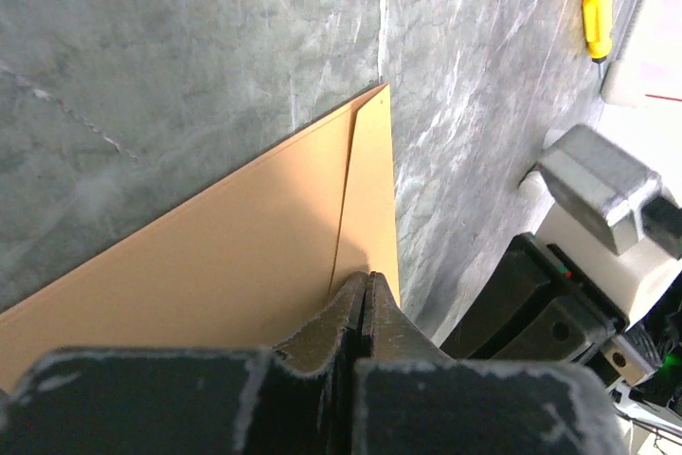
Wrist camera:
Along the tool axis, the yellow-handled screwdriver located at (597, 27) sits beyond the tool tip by 10 in.
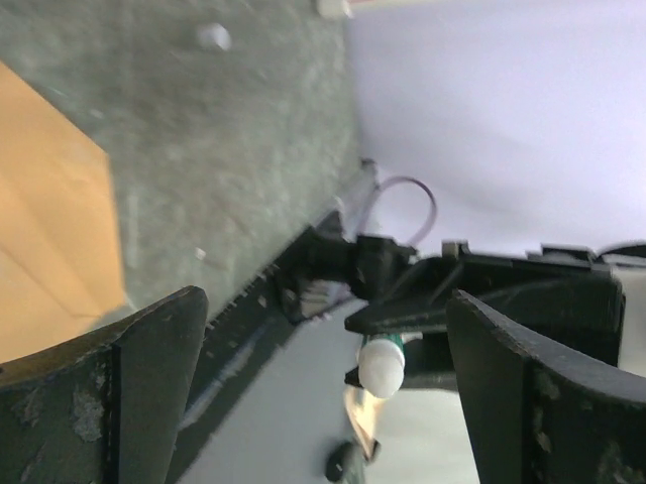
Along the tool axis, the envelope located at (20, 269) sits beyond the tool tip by 3 in.
